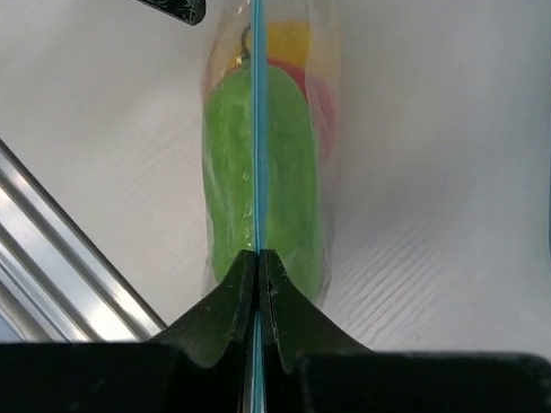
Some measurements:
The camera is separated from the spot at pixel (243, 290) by 10 cm.
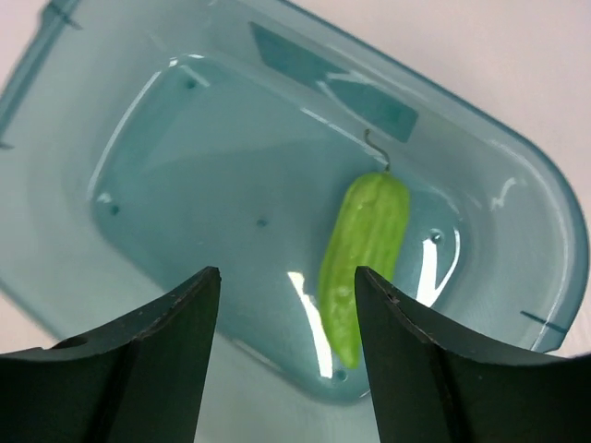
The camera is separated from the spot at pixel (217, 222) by 30 cm.
